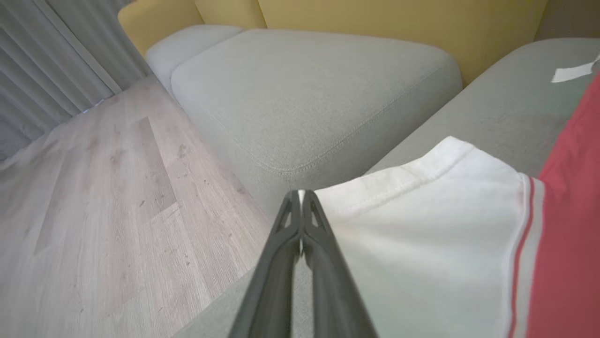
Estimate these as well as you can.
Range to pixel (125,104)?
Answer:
Approximately 211.6 cm.
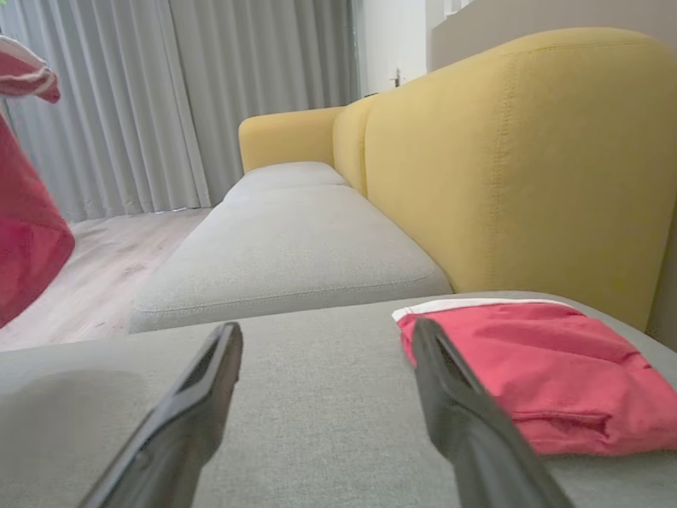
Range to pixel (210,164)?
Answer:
Approximately 361.3 cm.
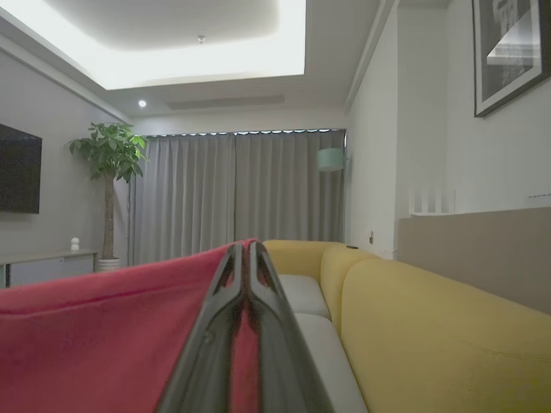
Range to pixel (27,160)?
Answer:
Approximately 225.6 cm.
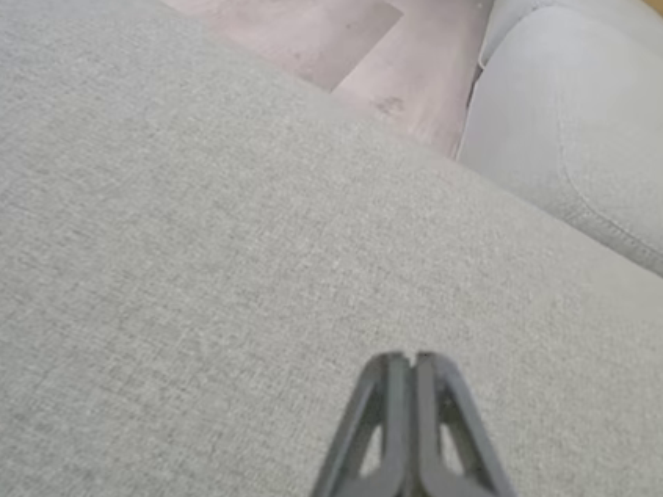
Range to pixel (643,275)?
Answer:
Approximately 44.1 cm.
